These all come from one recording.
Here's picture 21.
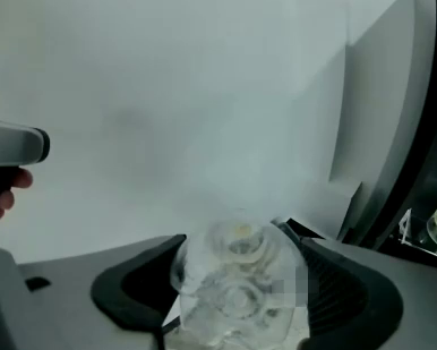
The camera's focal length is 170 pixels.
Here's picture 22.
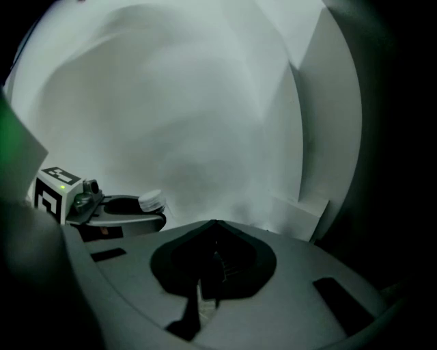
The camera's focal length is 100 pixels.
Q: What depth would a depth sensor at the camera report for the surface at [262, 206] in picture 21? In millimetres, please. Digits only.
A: 634
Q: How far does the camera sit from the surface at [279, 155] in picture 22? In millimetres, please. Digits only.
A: 337
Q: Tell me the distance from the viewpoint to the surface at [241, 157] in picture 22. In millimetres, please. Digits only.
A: 347
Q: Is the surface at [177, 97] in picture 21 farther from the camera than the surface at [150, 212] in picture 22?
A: yes
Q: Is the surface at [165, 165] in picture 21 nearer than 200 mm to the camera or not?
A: no
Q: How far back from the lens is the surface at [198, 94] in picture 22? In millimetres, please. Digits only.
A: 234
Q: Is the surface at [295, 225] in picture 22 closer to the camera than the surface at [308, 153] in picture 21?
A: yes
